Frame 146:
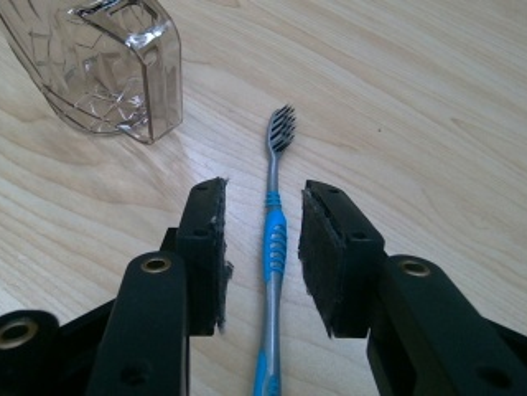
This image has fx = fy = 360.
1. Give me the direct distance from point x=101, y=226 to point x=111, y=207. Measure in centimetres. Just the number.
1.2
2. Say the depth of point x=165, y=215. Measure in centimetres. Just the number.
19.2
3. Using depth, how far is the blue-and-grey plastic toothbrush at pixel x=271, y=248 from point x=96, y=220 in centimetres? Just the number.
9.4
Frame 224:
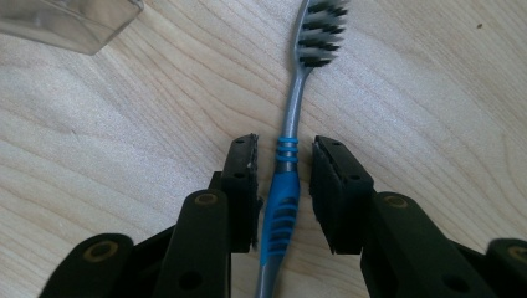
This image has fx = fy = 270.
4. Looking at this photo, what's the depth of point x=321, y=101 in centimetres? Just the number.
10.8
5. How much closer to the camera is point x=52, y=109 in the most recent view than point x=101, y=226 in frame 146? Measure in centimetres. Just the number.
8.0
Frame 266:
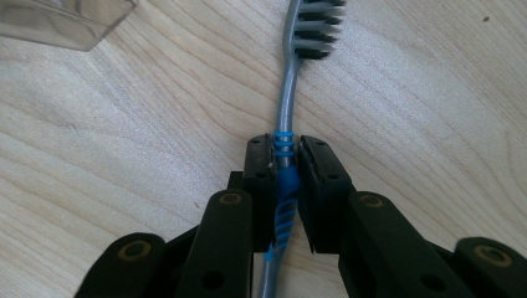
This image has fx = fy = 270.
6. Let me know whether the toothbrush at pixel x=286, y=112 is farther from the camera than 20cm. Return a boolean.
false
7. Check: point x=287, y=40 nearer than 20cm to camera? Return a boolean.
true
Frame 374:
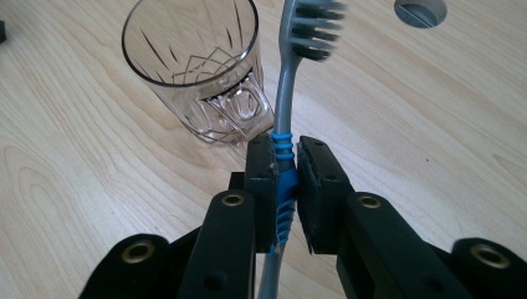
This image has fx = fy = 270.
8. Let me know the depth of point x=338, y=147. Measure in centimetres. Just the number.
22.4
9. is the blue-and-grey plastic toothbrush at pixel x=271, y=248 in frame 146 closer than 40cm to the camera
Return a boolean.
true
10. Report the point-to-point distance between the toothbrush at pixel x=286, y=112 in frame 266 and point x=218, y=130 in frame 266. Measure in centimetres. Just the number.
2.8
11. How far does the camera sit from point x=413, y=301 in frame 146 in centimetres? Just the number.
6.5
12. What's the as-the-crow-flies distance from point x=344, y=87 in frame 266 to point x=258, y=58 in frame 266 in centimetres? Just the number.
3.6
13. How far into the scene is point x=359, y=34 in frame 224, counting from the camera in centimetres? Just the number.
10.4
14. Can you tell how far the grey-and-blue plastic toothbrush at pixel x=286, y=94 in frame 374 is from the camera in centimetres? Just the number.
9.6
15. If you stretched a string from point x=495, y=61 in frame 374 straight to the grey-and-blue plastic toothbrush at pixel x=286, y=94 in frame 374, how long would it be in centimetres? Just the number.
25.4
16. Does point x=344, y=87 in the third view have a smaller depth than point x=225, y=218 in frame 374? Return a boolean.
false
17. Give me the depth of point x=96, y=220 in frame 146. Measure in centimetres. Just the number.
18.5
